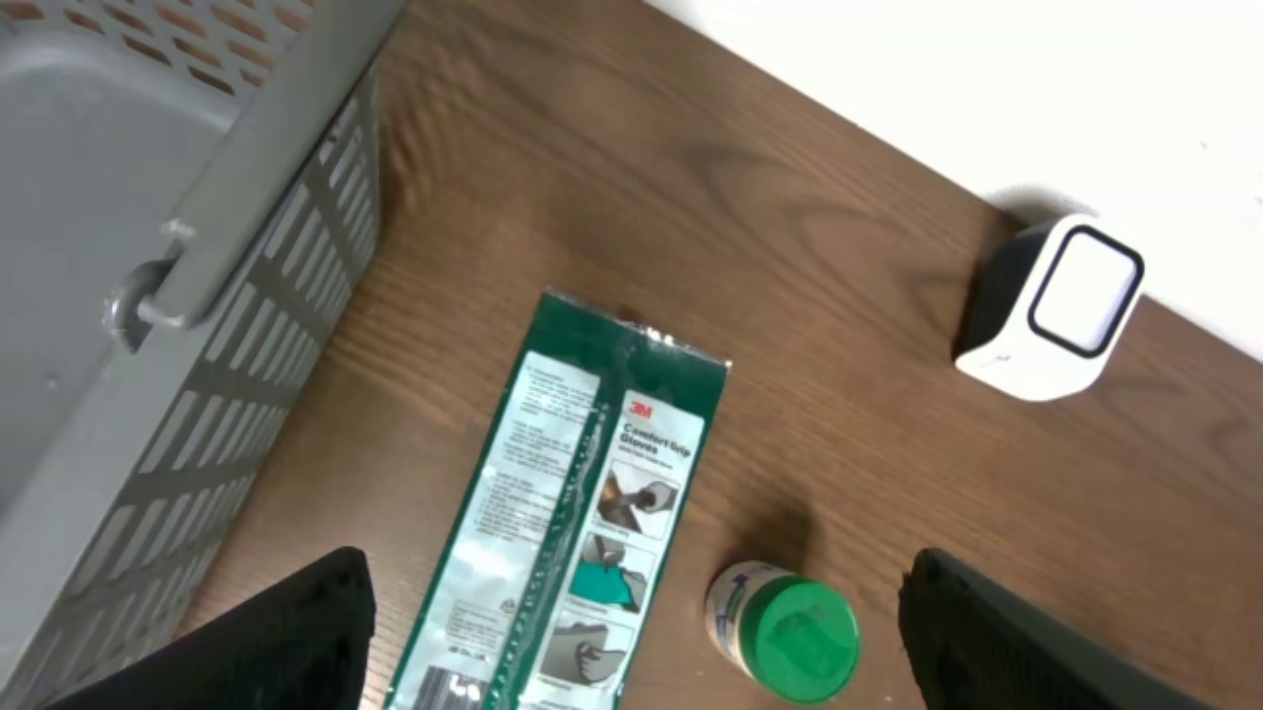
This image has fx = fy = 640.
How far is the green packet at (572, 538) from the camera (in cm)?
40.9
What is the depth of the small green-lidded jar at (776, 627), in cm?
37.9
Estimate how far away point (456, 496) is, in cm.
40.3
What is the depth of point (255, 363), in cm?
24.2
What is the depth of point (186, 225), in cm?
13.6
